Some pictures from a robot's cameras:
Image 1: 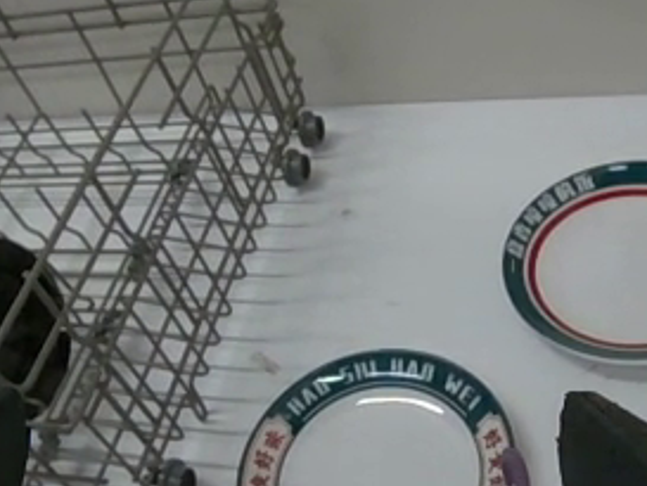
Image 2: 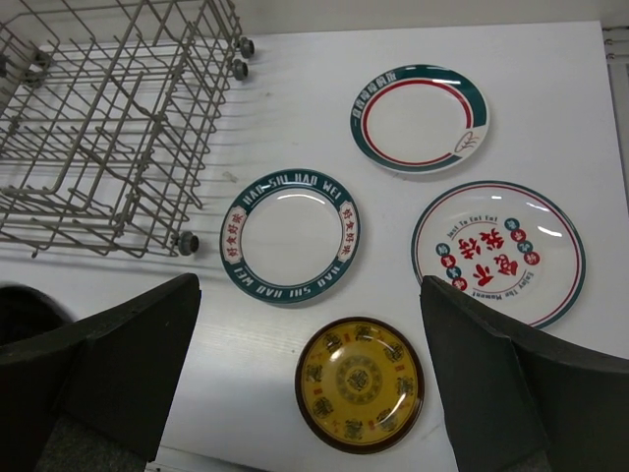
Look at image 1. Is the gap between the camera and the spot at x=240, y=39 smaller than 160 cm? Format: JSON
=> {"value": true}
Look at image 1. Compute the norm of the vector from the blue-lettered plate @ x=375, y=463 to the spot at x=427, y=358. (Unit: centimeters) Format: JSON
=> {"value_cm": 8.7}
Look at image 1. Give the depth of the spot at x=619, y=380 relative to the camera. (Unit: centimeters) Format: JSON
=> {"value_cm": 65.2}
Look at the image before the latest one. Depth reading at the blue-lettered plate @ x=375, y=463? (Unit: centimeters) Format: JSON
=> {"value_cm": 65.7}
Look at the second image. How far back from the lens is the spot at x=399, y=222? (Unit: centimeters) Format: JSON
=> {"value_cm": 52.7}
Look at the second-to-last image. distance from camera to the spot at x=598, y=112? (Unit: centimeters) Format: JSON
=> {"value_cm": 83.4}
